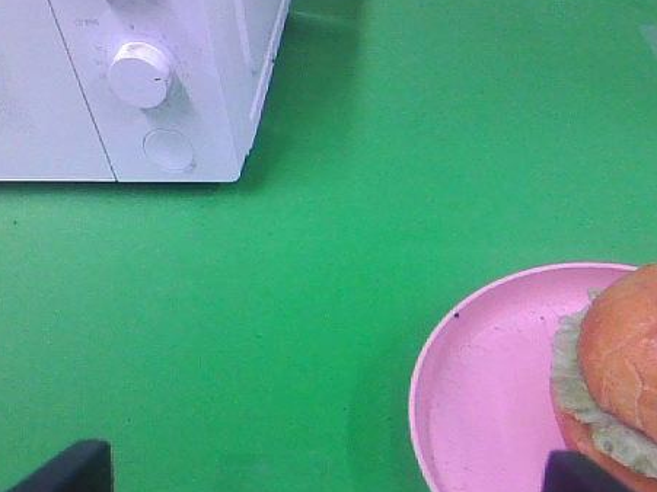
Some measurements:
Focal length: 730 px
- width (the round button at <139, 70>): 3.6 cm
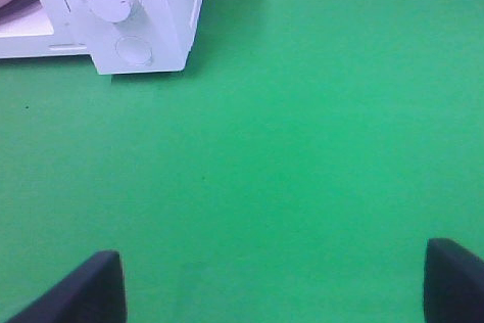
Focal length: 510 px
- width (the round flush button at <134, 49>): 3.4 cm
